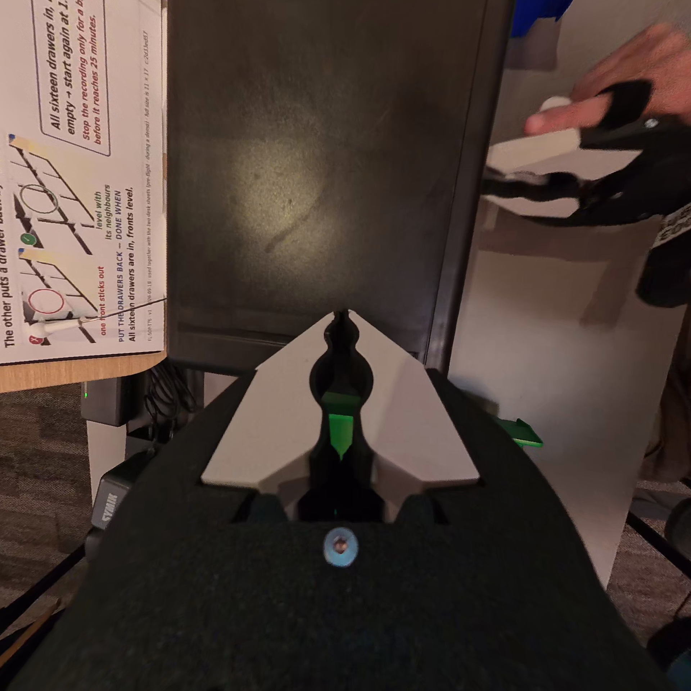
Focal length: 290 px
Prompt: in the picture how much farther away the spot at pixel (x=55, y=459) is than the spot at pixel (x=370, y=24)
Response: 108.9 cm

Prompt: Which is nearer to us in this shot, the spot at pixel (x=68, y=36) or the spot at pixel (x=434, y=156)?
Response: The spot at pixel (x=434, y=156)

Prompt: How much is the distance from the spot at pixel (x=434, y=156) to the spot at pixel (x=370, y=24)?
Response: 6.4 cm

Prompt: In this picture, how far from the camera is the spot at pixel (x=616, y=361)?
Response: 34.7 cm

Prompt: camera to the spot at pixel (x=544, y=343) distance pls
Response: 35.2 cm

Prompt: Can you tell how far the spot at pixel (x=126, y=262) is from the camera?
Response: 22.2 cm

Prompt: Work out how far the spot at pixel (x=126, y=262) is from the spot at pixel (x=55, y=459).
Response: 154.8 cm

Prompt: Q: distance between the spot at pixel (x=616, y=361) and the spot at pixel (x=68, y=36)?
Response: 56.5 cm

